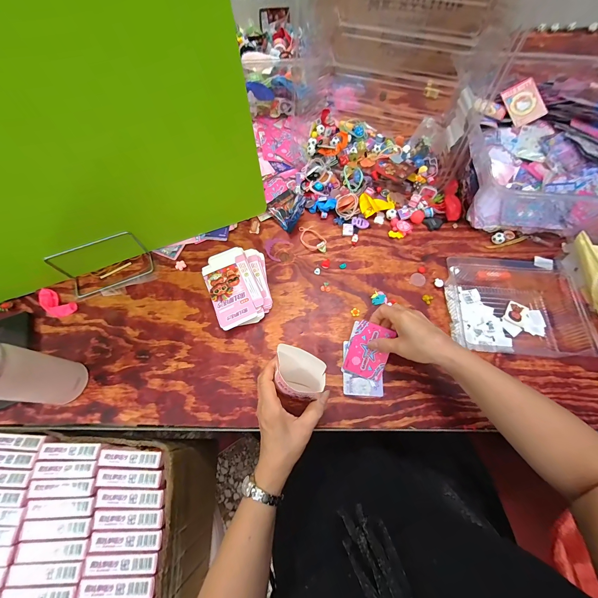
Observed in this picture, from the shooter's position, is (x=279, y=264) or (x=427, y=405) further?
(x=279, y=264)

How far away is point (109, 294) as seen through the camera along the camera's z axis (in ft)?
1.727

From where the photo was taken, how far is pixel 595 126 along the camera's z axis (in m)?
0.580

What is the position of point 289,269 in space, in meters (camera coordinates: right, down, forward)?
(-0.019, -0.059, 0.546)

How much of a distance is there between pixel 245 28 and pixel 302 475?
3.848ft

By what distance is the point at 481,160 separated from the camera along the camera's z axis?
51.9cm

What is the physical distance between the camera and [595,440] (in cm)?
29.3

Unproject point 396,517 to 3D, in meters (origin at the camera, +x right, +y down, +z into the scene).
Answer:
(0.149, 0.333, 0.420)

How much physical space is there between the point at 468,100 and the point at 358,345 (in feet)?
1.618

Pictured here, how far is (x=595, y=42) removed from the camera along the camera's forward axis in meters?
0.961

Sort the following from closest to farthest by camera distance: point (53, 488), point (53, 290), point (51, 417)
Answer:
point (53, 488) < point (51, 417) < point (53, 290)

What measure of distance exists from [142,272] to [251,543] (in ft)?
1.579

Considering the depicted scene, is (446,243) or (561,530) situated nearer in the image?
(561,530)

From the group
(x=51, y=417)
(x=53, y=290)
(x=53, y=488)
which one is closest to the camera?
(x=53, y=488)

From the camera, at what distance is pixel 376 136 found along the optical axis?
2.166 ft

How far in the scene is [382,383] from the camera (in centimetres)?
44.9

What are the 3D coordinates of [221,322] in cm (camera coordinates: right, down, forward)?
(-13.5, 4.1, 48.0)

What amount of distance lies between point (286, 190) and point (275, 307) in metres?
0.275

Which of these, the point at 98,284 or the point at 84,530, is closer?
the point at 84,530

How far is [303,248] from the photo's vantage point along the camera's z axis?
22.22 inches

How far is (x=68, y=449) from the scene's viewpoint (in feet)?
1.340

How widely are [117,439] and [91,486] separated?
0.061m

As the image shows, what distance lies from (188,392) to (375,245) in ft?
1.467
